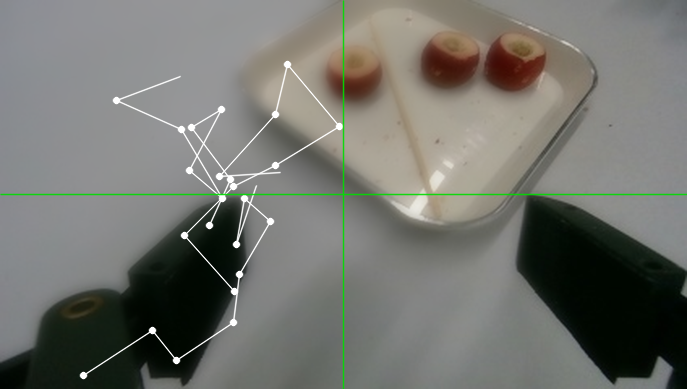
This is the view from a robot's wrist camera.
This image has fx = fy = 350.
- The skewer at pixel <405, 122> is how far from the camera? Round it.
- ~18 centimetres
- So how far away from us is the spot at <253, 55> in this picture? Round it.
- ~19 centimetres
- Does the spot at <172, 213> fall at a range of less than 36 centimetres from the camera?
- Yes
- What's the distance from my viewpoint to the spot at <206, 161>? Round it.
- ~18 centimetres
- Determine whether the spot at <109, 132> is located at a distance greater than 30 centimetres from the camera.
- No
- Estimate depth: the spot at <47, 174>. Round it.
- ~17 centimetres
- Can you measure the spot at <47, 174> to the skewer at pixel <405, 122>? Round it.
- ~18 centimetres
